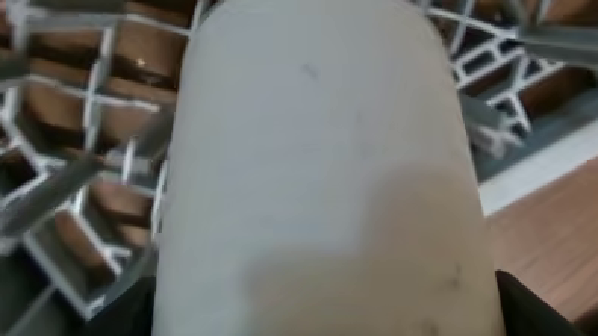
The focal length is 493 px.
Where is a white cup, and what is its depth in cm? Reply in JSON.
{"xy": [321, 174], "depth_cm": 7.7}
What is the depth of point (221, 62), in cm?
9.7
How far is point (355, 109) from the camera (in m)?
0.085
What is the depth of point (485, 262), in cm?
8.4
